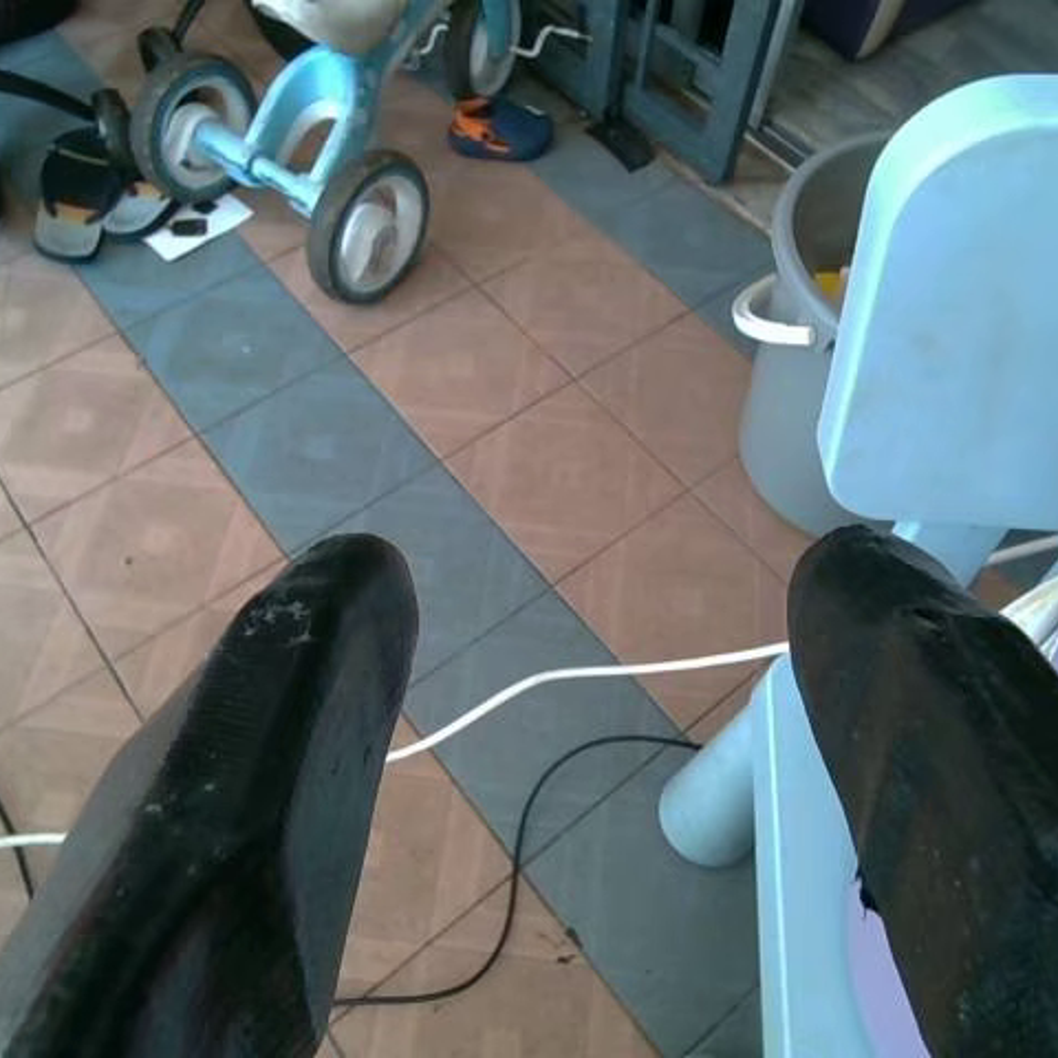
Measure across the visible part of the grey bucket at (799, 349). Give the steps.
Real span: about 36.2 cm
Endpoints: (787, 519), (814, 156)
Span in the image = sqrt((814 - 787)^2 + (519 - 156)^2) = 364 px
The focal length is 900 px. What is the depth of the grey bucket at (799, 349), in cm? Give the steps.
Distance from the camera = focal length * real span / span in the image = 900 * 36.2 / 364 = 89.5 cm
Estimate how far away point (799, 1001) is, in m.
0.453
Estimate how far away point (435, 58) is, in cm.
130.2
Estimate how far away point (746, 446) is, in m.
0.984
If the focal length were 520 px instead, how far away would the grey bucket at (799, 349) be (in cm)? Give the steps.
Distance from the camera = focal length * real span / span in the image = 520 * 36.2 / 364 = 51.7 cm
